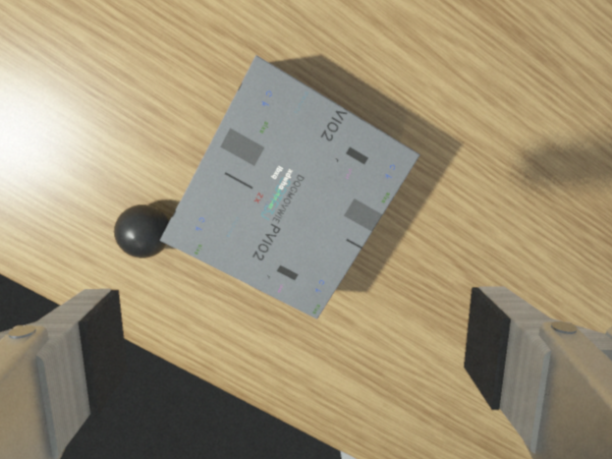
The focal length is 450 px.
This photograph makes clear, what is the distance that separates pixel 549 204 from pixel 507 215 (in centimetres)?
3.8

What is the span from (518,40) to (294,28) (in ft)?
0.579

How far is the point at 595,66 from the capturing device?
36.0 cm

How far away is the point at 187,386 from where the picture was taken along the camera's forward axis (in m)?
0.899

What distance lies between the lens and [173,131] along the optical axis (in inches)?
13.98

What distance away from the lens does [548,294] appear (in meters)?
0.412

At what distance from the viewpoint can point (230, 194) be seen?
0.311 m

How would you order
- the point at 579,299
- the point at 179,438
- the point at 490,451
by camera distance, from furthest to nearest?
the point at 179,438, the point at 490,451, the point at 579,299

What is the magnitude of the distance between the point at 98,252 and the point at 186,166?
0.105 meters

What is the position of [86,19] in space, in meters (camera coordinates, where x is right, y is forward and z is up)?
(-0.162, 0.331, 0.155)

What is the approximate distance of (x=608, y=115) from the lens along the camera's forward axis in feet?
1.217

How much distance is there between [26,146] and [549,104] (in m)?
0.422

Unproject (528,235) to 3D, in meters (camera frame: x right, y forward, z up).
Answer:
(0.197, 0.395, -0.005)

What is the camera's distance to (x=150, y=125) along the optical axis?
1.158ft

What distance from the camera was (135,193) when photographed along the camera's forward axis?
36.6 cm

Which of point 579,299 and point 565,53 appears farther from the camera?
point 579,299

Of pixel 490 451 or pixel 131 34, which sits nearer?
pixel 131 34
